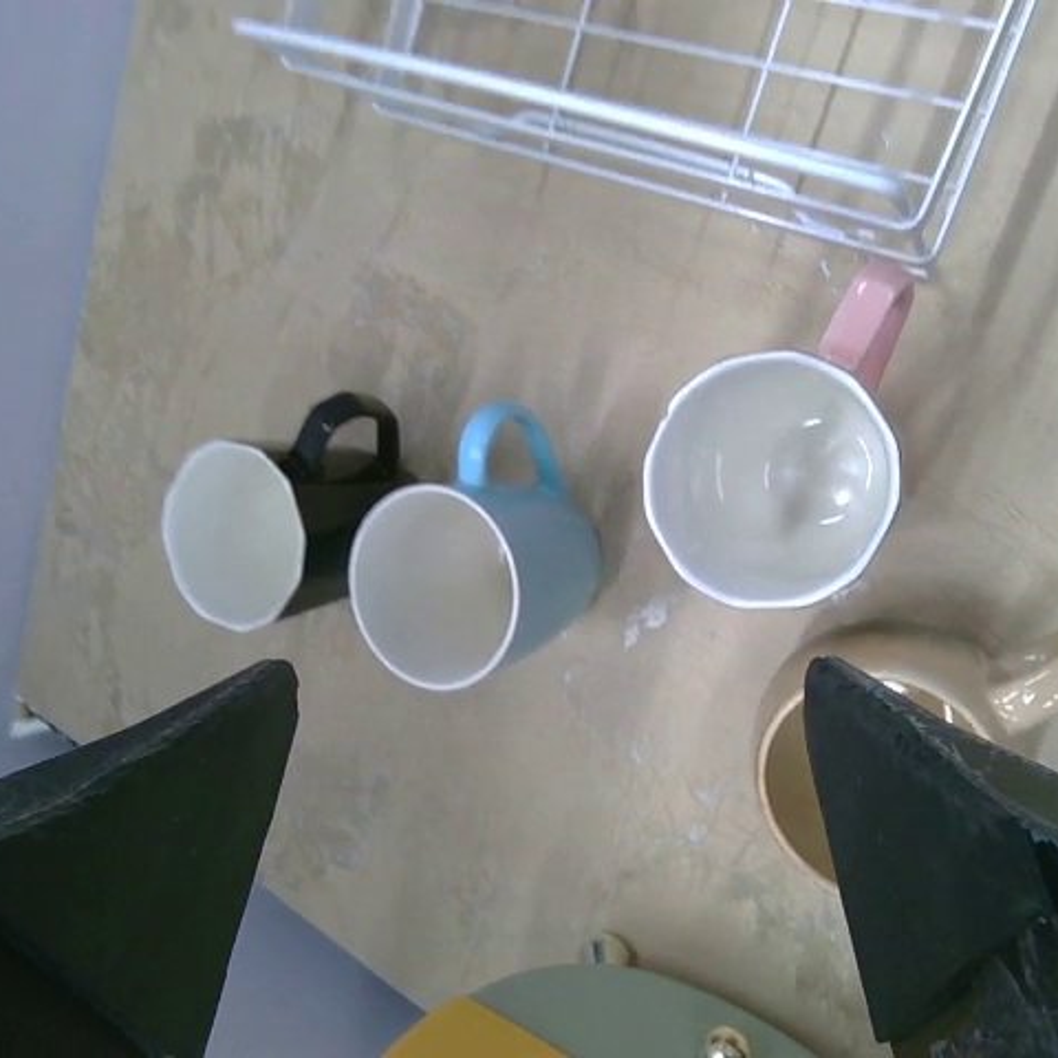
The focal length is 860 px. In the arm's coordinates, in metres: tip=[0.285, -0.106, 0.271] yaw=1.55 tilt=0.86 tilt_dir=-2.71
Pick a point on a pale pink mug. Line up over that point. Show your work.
Pale pink mug: at (772, 472)
Where the gripper would land: (779, 577)
Error right in the picture ≈ -0.028 m
Error up in the picture ≈ 0.033 m
Picture right, in the arm's axes = (cos(yaw), sin(yaw)) = (cos(1.55), sin(1.55)) = (0.021, 1.000)
Picture up, in the arm's axes = (-sin(yaw), cos(yaw)) = (-1.000, 0.021)
Move = error right × picture right + error up × picture up = -0.028 × (0.021, 1.000) + 0.033 × (-1.000, 0.021) = (-0.034, -0.027) m
Goal = tip + move = (0.285, -0.106) + (-0.034, -0.027) = (0.251, -0.133) m
Distance to move = √((-0.034)² + (-0.027)²) = 0.043 m
Lined up before moving (within 0.02 m)? 0.043 ≥ 0.02, so no
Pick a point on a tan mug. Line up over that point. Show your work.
Tan mug: at (1021, 688)
Where the gripper would land: (779, 577)
Error right in the picture ≈ 0.075 m
Error up in the picture ≈ -0.036 m
Picture right, in the arm's axes = (cos(yaw), sin(yaw)) = (cos(1.55), sin(1.55)) = (0.021, 1.000)
Picture up, in the arm's axes = (-sin(yaw), cos(yaw)) = (-1.000, 0.021)
Move = error right × picture right + error up × picture up = 0.075 × (0.021, 1.000) + (-0.036) × (-1.000, 0.021) = (0.038, 0.074) m
Goal = tip + move = (0.285, -0.106) + (0.038, 0.074) = (0.323, -0.032) m
Distance to move = √(0.038² + 0.074²) = 0.083 m
Lined up before moving (within 0.02 m)? 0.083 ≥ 0.02, so no
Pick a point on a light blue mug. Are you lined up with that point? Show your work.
Light blue mug: at (474, 571)
Where the gripper would land: (779, 577)
Error right in the picture ≈ -0.171 m
Error up in the picture ≈ -0.016 m
Picture right, in the arm's axes = (cos(yaw), sin(yaw)) = (cos(1.55), sin(1.55)) = (0.021, 1.000)
Picture up, in the arm's axes = (-sin(yaw), cos(yaw)) = (-1.000, 0.021)
Move = error right × picture right + error up × picture up = -0.171 × (0.021, 1.000) + (-0.016) × (-1.000, 0.021) = (0.012, -0.171) m
Goal = tip + move = (0.285, -0.106) + (0.012, -0.171) = (0.297, -0.277) m
Distance to move = √(0.012² + (-0.171)²) = 0.171 m
Lined up (within 0.02 m)? 0.171 ≥ 0.02, so no
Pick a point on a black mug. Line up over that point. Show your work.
Black mug: at (263, 519)
Where the gripper would land: (779, 577)
Error right in the picture ≈ -0.221 m
Error up in the picture ≈ 0.014 m
Picture right, in the arm's axes = (cos(yaw), sin(yaw)) = (cos(1.55), sin(1.55)) = (0.021, 1.000)
Picture up, in the arm's axes = (-sin(yaw), cos(yaw)) = (-1.000, 0.021)
Move = error right × picture right + error up × picture up = -0.221 × (0.021, 1.000) + 0.014 × (-1.000, 0.021) = (-0.019, -0.221) m
Goal = tip + move = (0.285, -0.106) + (-0.019, -0.221) = (0.266, -0.327) m
Distance to move = √((-0.019)² + (-0.221)²) = 0.222 m
Lined up before moving (within 0.02 m)? 0.222 ≥ 0.02, so no
